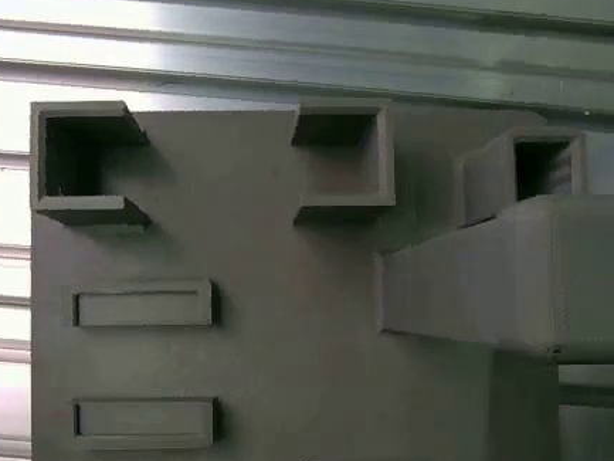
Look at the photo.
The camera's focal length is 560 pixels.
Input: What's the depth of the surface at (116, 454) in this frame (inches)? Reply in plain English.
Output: The z-distance from the camera to the surface at (116, 454) is 8.2 in.
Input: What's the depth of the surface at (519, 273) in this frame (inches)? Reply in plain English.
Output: The z-distance from the camera to the surface at (519, 273) is 4.0 in.
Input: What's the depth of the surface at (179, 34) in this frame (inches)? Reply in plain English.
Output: The z-distance from the camera to the surface at (179, 34) is 9.5 in.
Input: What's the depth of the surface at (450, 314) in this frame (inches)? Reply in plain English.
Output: The z-distance from the camera to the surface at (450, 314) is 5.5 in.
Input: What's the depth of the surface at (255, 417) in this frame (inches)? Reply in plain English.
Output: The z-distance from the camera to the surface at (255, 417) is 8.6 in.
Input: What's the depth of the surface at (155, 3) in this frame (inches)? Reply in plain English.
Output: The z-distance from the camera to the surface at (155, 3) is 9.5 in.
